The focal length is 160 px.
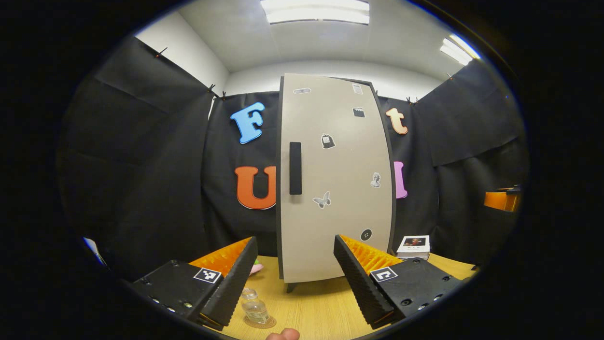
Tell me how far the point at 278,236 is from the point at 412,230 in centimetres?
98.4

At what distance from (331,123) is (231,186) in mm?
722

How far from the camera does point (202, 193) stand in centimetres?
84.0

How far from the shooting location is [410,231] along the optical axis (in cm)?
81.5

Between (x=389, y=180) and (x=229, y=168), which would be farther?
(x=229, y=168)

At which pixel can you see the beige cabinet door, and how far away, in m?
(336,178), 0.449 m

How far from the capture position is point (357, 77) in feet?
4.596

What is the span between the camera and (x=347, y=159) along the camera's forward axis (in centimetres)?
46.2

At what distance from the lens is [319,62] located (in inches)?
58.07

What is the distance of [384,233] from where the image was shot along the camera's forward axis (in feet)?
1.396

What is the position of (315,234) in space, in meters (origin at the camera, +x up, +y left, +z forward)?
(-0.214, -0.040, 0.416)

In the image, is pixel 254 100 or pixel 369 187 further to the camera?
pixel 254 100

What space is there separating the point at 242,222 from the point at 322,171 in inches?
26.30

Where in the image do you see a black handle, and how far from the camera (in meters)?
(295, 168), 0.432 meters

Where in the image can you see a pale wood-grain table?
[310, 308]

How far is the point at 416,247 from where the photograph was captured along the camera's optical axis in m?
0.472

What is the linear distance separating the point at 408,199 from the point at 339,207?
2.497 ft

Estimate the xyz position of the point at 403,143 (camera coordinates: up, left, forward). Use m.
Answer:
(0.222, -0.749, 0.949)

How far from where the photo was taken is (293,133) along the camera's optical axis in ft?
1.551

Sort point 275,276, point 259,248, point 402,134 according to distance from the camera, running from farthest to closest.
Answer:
1. point 402,134
2. point 259,248
3. point 275,276
